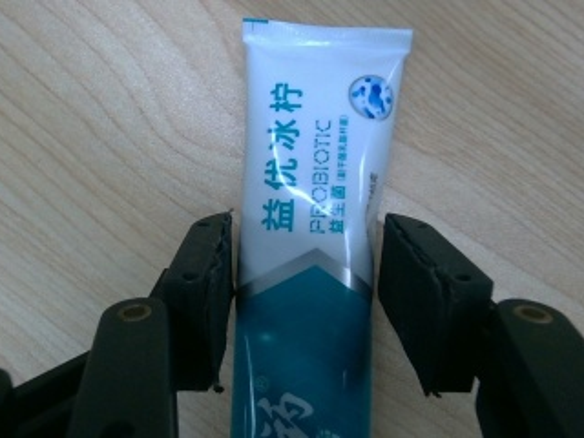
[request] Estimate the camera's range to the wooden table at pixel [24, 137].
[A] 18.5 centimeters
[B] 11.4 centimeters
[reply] [B]
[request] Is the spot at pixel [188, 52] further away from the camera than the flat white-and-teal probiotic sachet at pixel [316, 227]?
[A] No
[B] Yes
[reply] [B]
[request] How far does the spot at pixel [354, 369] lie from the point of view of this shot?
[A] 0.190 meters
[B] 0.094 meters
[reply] [B]
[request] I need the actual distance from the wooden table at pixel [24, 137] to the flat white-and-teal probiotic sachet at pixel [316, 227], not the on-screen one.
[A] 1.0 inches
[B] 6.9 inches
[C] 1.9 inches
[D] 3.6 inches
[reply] [D]
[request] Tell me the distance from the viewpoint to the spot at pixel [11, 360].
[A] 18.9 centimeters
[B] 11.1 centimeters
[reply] [B]
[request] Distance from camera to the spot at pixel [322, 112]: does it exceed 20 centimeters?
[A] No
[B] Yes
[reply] [A]
